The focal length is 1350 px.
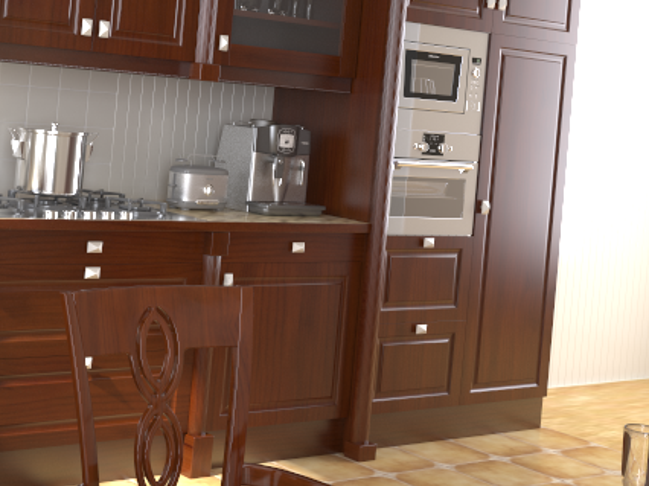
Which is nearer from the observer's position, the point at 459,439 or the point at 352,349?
the point at 352,349

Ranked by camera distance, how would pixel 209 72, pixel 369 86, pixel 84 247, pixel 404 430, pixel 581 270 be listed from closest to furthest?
1. pixel 84 247
2. pixel 209 72
3. pixel 369 86
4. pixel 404 430
5. pixel 581 270

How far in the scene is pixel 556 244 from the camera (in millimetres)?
5439

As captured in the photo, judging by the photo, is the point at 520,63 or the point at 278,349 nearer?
the point at 278,349

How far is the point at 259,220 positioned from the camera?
446 cm

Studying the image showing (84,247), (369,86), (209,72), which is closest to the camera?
(84,247)

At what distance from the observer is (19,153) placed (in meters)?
4.14

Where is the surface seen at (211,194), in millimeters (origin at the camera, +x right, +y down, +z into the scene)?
(-386, -166, 4575)

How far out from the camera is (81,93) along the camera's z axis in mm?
4587

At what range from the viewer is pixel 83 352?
1844 mm

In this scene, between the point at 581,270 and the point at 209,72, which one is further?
the point at 581,270

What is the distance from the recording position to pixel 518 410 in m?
5.45

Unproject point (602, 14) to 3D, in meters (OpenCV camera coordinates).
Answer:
(1.31, -1.08, 6.36)

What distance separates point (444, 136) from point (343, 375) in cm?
94

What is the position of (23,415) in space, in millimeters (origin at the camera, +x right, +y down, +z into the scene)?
(-877, 498, 3968)

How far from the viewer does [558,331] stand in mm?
6433

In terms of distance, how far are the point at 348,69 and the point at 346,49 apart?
2.8 inches

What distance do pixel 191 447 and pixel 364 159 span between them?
1.17 meters

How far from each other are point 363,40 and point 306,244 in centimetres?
77

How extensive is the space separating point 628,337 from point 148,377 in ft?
16.9

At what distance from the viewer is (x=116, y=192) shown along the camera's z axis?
14.7 feet

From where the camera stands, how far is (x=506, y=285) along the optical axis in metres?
5.28

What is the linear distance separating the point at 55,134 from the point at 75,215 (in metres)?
0.29
